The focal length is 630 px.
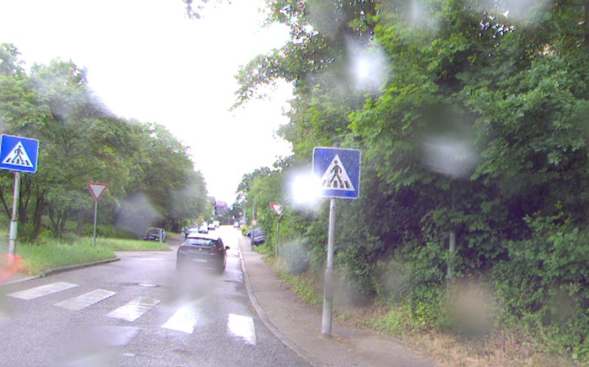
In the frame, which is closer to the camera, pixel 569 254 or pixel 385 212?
pixel 569 254

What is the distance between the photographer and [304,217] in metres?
19.0

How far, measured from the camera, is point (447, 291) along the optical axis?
10.5 metres

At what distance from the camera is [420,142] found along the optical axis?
9.72 meters

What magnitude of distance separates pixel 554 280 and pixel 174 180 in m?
65.4

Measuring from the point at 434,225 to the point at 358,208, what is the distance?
167 centimetres

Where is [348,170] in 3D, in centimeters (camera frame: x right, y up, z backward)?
(95, 21, -1110)

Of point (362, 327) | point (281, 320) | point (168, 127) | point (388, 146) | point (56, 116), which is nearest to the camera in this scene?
point (388, 146)

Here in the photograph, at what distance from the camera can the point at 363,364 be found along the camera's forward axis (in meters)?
8.66

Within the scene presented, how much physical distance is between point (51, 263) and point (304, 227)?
7.24 metres

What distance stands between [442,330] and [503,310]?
1239mm

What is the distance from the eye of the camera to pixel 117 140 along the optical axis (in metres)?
21.5

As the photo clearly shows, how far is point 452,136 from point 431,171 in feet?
4.69

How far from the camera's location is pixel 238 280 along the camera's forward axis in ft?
79.0

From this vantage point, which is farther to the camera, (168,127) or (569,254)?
(168,127)

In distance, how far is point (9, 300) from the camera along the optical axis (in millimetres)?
12119

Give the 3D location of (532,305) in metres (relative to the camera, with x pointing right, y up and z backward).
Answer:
(3.62, -1.77, -9.14)

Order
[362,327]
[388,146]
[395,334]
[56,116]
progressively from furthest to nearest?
1. [56,116]
2. [362,327]
3. [395,334]
4. [388,146]

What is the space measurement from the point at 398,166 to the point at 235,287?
10.4 meters

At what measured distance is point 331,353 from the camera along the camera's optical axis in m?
9.40

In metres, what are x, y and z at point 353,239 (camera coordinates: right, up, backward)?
(1.38, -1.26, -14.71)

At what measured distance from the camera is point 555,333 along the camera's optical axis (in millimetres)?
8313

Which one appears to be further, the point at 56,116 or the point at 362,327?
the point at 56,116
